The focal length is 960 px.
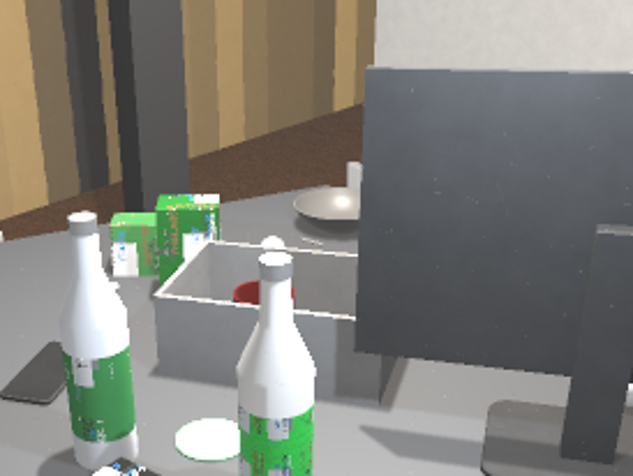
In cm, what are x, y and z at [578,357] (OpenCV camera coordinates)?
(27.4, 12.9, 106.9)

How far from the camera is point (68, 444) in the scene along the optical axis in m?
1.13

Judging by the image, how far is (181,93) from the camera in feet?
8.67

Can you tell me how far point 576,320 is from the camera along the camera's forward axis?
108.3 centimetres

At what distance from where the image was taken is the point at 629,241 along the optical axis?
101.4 centimetres

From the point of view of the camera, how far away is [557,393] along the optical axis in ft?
4.16

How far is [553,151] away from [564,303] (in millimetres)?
168

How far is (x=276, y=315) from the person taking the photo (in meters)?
0.90

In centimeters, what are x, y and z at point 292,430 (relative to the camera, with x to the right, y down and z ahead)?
(-2.3, 18.7, 93.0)

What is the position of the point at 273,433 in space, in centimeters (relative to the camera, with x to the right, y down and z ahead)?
(-4.1, 18.9, 92.6)

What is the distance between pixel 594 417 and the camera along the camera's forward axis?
42.91 inches

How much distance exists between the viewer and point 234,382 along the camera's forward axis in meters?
1.26

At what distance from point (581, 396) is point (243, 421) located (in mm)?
382

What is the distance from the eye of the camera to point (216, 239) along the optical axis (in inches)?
57.31
